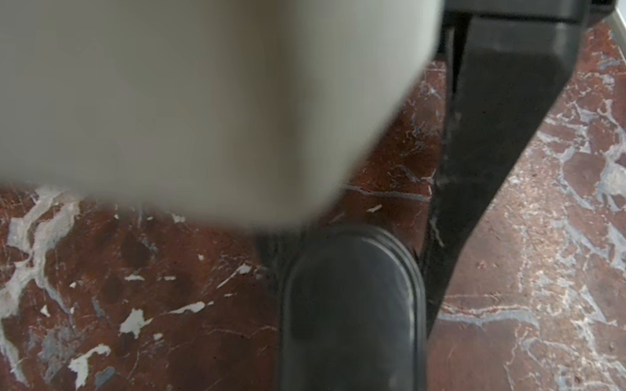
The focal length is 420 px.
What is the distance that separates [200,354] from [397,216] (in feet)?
0.294

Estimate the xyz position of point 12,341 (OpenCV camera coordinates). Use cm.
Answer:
(-11.7, 5.4, 18.1)

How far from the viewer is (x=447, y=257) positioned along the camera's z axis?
96 mm

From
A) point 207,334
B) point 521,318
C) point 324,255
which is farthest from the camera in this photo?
point 207,334

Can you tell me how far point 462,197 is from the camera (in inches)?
3.44

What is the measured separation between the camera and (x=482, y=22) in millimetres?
71

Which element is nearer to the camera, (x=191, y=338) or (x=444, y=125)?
(x=444, y=125)

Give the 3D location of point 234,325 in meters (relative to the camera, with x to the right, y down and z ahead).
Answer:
(-0.029, 0.046, 0.165)

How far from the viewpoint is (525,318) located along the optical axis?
0.477 feet

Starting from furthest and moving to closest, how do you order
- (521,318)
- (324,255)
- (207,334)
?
(207,334) → (521,318) → (324,255)

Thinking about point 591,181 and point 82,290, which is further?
point 82,290

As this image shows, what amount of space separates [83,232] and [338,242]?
0.494 feet

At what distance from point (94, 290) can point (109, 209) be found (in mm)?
31

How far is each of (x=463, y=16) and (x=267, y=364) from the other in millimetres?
131

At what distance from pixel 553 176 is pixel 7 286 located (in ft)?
0.739

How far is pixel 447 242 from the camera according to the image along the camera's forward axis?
0.308 feet

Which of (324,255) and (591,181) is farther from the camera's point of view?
(591,181)

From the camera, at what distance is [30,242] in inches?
7.54

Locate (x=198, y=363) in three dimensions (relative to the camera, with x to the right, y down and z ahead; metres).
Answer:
(-0.042, 0.059, 0.164)

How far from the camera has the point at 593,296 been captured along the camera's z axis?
143 millimetres

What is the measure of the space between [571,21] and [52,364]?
0.200 m

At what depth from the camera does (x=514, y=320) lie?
146mm

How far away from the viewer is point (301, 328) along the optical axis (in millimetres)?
74
